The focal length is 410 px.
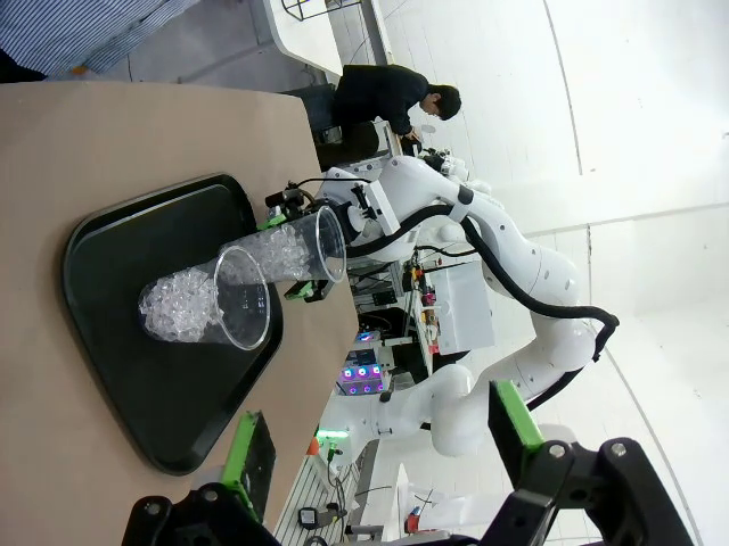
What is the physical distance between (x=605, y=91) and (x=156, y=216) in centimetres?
437.1

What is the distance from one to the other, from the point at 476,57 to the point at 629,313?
131.76 inches

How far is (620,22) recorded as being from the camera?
295.1 centimetres

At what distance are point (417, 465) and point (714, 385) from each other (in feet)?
9.194

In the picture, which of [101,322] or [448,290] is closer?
[101,322]

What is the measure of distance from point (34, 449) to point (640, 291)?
515.0cm

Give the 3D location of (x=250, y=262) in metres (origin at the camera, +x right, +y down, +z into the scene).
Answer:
(-0.115, -0.031, 0.369)

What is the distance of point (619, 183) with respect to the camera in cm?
370.6

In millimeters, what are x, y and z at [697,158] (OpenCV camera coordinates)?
(3570, -1507, 3345)

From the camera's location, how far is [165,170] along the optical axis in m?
0.404

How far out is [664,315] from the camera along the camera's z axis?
401.5cm

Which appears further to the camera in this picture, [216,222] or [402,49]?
[402,49]

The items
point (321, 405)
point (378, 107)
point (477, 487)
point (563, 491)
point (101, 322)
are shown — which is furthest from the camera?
point (477, 487)

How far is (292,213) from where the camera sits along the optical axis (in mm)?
520

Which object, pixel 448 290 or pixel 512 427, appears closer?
pixel 512 427

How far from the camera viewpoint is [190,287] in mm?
331

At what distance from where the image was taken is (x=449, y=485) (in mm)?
2903

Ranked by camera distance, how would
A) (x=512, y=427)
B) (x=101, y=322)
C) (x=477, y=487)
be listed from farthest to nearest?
(x=477, y=487) > (x=101, y=322) > (x=512, y=427)

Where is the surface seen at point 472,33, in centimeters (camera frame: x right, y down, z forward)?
(95.5, -254.8, 336.1)

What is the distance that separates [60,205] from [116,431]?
201 mm

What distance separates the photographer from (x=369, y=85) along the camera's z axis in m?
2.290

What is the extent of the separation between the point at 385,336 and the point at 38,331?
304.8 centimetres

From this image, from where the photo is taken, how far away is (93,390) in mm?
283
